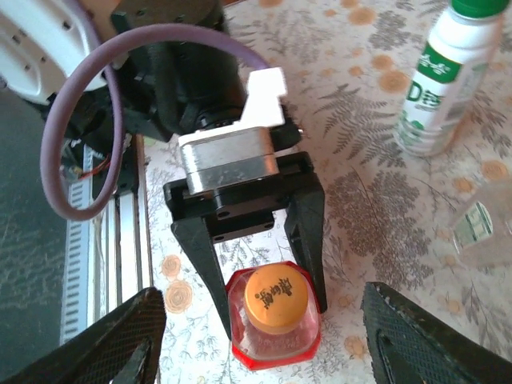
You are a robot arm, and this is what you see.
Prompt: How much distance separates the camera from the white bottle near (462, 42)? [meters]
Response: 0.242 m

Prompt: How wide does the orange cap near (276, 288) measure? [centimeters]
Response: 2.8 cm

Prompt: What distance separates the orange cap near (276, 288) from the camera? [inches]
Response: 5.5 in

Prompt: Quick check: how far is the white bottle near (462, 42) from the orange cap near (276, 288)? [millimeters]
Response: 245 mm

